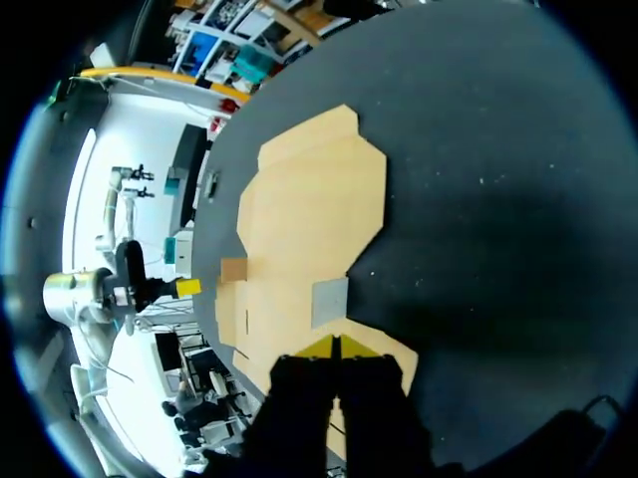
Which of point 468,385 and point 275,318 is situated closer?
point 468,385

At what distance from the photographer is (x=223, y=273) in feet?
0.90

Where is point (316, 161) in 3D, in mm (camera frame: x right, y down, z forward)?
(-19, -104, 214)

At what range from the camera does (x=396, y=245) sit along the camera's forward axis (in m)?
0.15

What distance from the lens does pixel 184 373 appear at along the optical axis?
1367 mm

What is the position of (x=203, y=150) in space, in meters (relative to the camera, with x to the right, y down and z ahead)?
(-0.869, -0.705, 1.065)

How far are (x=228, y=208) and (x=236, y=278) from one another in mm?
178

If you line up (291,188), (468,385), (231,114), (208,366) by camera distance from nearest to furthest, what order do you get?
(468,385), (291,188), (208,366), (231,114)

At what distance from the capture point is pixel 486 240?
0.11 m

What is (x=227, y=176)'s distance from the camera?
1.366ft

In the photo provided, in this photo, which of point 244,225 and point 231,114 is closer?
point 244,225

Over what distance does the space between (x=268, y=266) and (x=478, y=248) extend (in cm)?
23.7

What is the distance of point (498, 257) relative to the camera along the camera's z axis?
10.3 cm

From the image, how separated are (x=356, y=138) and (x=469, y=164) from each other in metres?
0.11

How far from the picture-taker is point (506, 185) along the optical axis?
0.321ft

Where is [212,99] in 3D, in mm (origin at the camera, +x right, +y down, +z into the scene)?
(-1940, -2519, 2197)

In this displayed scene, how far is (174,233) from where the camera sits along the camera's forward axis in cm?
132.4

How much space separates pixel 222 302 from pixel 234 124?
47.7 cm

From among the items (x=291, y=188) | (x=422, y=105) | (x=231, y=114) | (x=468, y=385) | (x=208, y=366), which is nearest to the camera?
(x=468, y=385)

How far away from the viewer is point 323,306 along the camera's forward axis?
157 millimetres

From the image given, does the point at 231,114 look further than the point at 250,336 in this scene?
Yes

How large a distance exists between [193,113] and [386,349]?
150.04 inches

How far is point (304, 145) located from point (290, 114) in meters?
0.10
